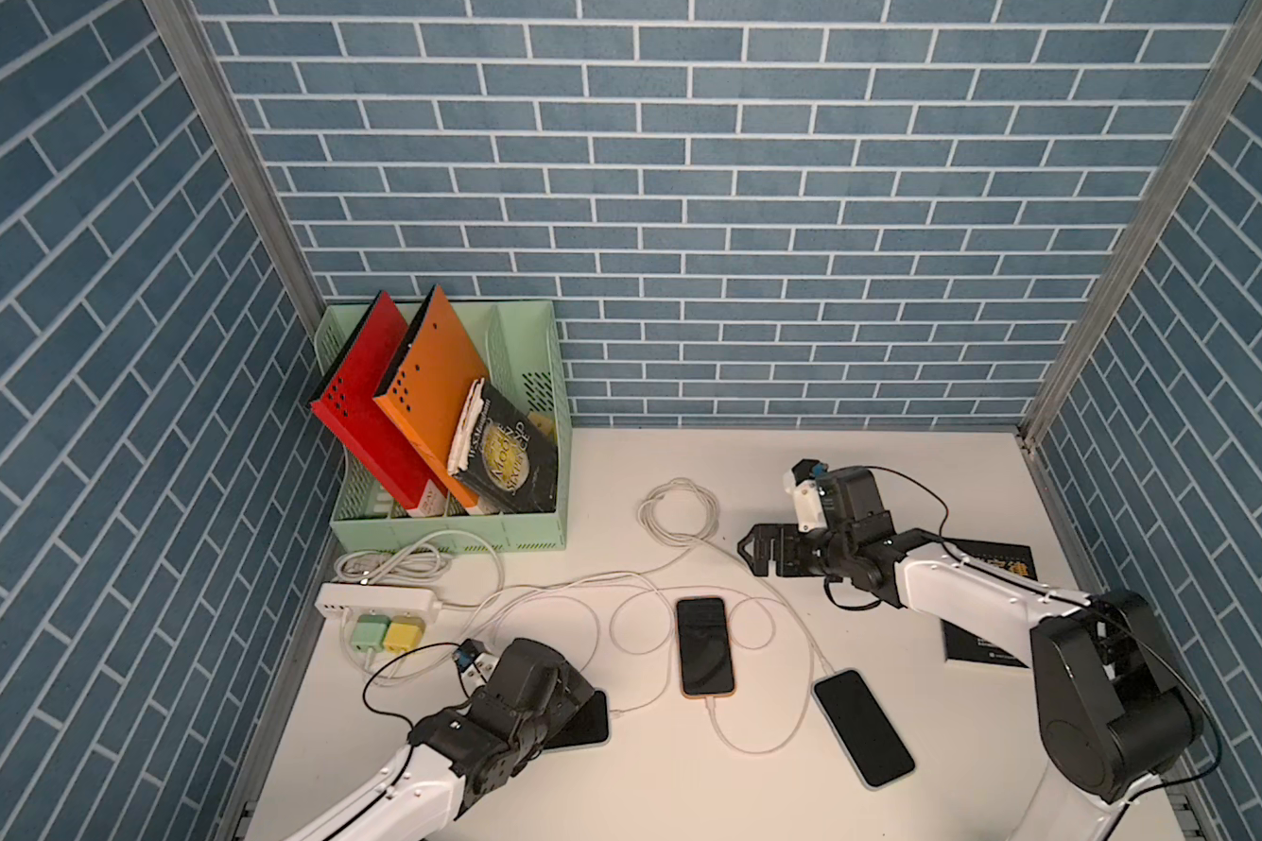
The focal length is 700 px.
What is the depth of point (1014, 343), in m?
1.133
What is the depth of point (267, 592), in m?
0.967
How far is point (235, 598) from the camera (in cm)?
89.5
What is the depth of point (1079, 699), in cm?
48.8
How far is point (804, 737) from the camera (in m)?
0.888
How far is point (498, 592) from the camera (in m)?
1.013
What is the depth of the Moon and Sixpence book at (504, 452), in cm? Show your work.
Real span ≈ 16.7 cm
Edge pixels: (500, 508), (509, 395)
Apparent span = √((509 - 500)² + (508 - 395)²) = 113 px
Distance from the camera = focal length · real span / apparent span = 700 · 16.7 / 113 = 103.5 cm
